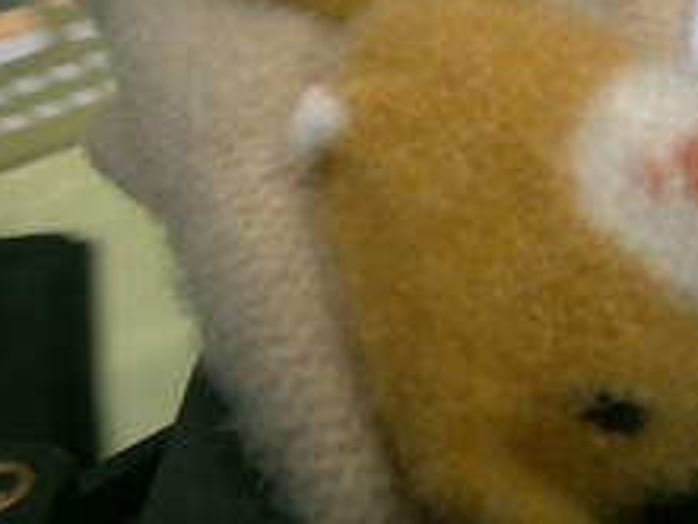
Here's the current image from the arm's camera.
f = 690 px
For the surface at (90, 281) and the surface at (223, 509), which is farther from the camera? Tell me briefly. Probably the surface at (90, 281).
Range to the surface at (236, 506)? Tell me briefly. The camera is 62 mm from the surface at (236, 506).
Find the depth of the surface at (125, 239). Tell me briefly. Approximately 281 mm.
Does the surface at (287, 490) sit beyond the 40 mm mark from the camera? Write 1 for yes and 0 for no. 1
